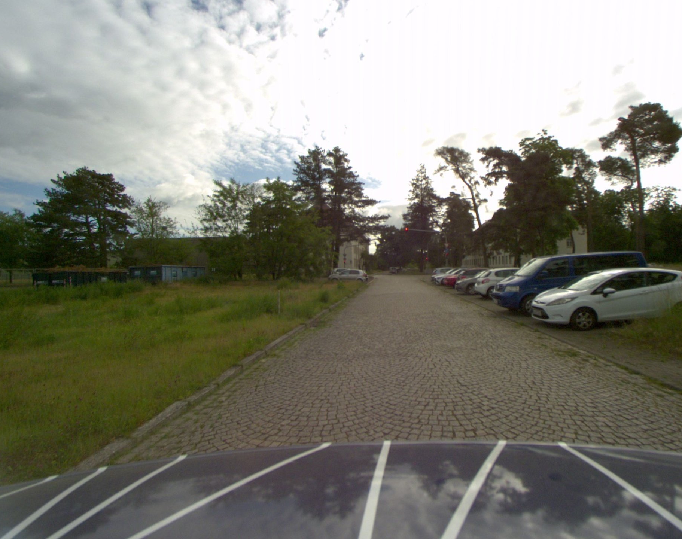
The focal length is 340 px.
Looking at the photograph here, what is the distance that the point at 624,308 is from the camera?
23.9ft

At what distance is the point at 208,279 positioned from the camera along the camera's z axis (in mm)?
30467

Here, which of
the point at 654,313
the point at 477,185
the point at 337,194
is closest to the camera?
the point at 654,313

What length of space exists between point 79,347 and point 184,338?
2.05m

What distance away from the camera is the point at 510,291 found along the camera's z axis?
10.3m

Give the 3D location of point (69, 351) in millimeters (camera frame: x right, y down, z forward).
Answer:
(-5338, 1649, 7709)

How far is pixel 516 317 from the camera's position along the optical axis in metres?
10.3

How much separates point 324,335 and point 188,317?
13.1 ft

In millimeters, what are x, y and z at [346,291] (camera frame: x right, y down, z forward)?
(507, 1344, 21266)

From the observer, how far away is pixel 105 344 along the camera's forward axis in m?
8.20

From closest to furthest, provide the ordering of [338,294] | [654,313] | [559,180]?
[654,313], [338,294], [559,180]

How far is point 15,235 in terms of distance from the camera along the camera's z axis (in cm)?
6303

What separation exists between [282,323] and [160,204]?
61.9m

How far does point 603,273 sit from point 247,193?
3015cm

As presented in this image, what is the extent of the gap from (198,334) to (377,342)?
4267mm

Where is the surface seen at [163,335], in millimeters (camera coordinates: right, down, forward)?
(-4100, 1565, 8793)

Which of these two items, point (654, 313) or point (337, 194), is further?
point (337, 194)

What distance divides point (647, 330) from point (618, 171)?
185 feet

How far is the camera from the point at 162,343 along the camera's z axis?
7.93m

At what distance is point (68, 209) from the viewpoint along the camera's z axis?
5872 centimetres

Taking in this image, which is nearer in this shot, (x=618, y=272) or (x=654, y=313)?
(x=654, y=313)

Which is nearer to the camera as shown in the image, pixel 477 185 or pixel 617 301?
pixel 617 301

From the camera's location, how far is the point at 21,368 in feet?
22.0
